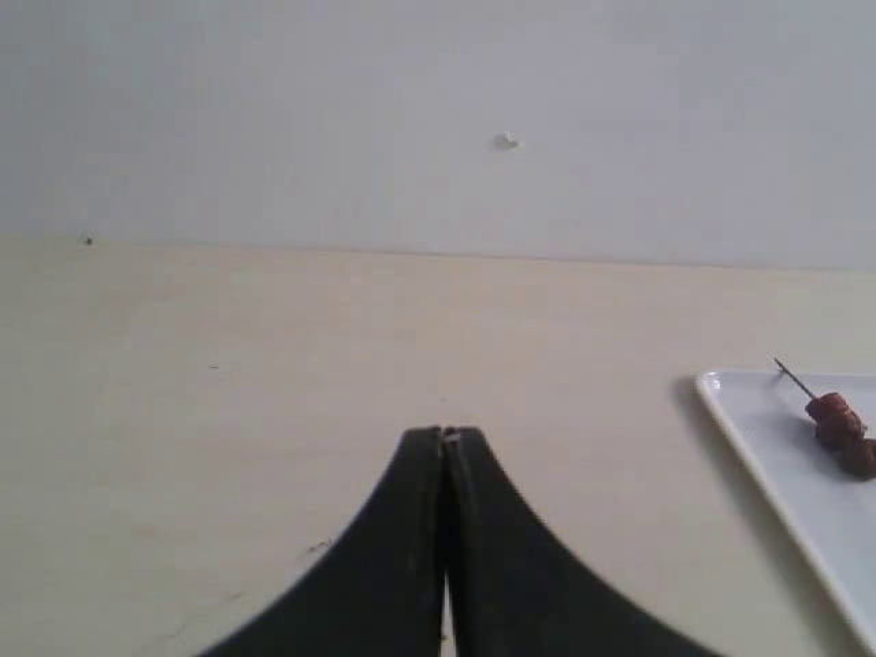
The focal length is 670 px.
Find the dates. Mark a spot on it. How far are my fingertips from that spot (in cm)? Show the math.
Where the fingertips would meet: at (444, 477), depth ≈ 12.0 cm
Dates: at (843, 431), depth ≈ 47.2 cm
Forward = object depth - fingertip depth = 47.2 - 12.0 = 35.2 cm
Right of the fingertips ≈ 28.2 cm
Down from the fingertips ≈ 6.1 cm
Total distance = sqrt(forward^2 + right^2 + down^2) = sqrt(35.2^2 + 28.2^2 + 6.1^2) = 45.5 cm
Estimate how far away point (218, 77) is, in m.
0.586
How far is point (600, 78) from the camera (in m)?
0.613
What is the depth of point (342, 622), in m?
0.063
